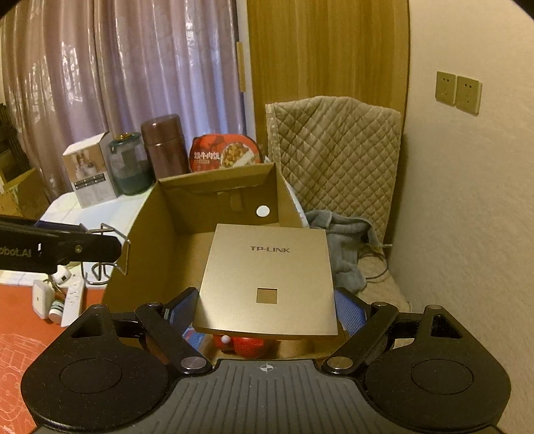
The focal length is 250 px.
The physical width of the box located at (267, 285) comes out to 3in.
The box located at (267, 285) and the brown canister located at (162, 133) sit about 22in from each other.
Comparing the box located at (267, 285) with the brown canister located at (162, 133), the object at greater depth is the brown canister.
